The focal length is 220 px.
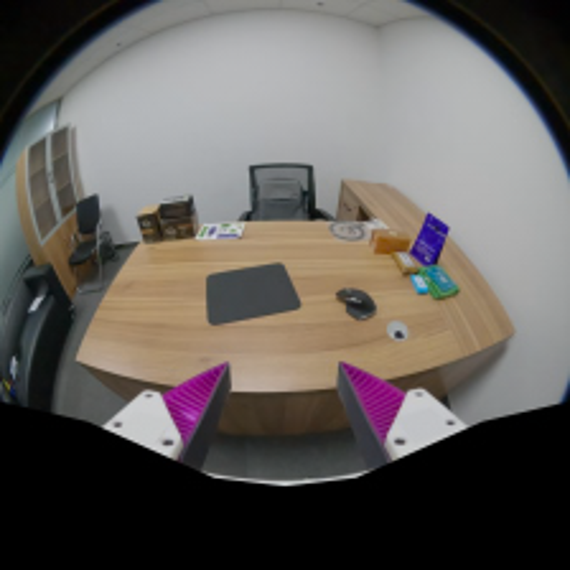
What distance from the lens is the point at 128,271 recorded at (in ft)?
2.321

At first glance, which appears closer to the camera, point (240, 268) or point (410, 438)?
point (410, 438)

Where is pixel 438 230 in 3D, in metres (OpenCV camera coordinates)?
(0.590, -0.207, 0.687)

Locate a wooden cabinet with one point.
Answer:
(52, 184)

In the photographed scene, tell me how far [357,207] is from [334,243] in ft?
2.049

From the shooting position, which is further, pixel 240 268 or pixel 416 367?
pixel 240 268

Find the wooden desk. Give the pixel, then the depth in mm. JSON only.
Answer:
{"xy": [179, 326], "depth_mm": 543}

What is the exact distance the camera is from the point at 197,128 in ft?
4.744

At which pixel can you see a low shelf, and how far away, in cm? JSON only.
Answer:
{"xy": [171, 222], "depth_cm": 80.5}

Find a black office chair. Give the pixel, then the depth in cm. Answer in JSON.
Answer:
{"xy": [278, 194], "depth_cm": 127.8}

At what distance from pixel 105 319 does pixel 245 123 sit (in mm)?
1756

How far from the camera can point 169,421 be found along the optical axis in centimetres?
7.4

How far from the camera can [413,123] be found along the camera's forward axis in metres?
1.082

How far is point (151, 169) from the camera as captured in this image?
63.81 inches

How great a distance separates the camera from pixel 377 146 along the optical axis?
1643 millimetres

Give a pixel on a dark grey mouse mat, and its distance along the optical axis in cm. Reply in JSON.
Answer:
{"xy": [248, 296], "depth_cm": 63.1}

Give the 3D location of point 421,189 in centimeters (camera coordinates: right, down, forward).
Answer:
(94.9, -66.1, 123.9)

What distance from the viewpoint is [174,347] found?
0.495 m

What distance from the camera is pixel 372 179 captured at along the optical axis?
6.150ft

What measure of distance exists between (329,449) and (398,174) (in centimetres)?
198.2

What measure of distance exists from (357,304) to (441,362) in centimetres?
30.1

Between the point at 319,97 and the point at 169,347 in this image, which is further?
the point at 319,97
